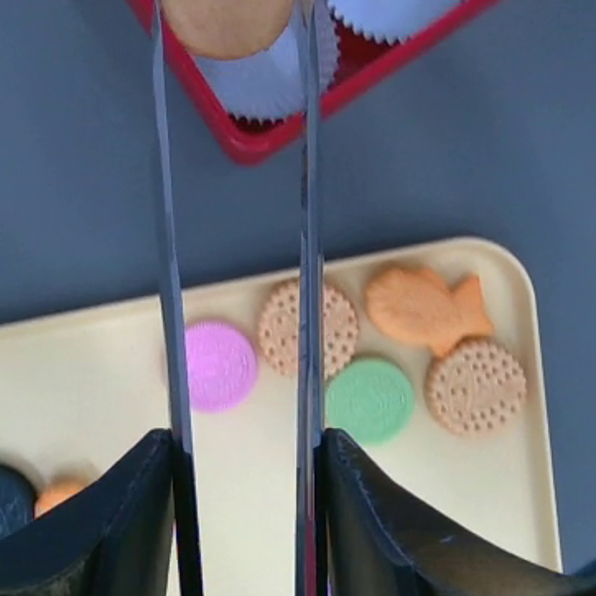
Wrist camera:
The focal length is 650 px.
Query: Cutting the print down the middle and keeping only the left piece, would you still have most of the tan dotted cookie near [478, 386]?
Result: no
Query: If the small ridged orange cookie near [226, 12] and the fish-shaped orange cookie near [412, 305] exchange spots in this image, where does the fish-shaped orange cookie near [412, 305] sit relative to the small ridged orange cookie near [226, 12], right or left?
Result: left
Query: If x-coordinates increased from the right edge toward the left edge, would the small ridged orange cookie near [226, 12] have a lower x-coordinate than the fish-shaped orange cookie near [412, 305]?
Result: no
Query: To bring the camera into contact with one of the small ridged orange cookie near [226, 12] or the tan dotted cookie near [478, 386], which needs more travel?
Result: the tan dotted cookie
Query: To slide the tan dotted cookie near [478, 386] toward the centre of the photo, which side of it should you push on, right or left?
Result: right
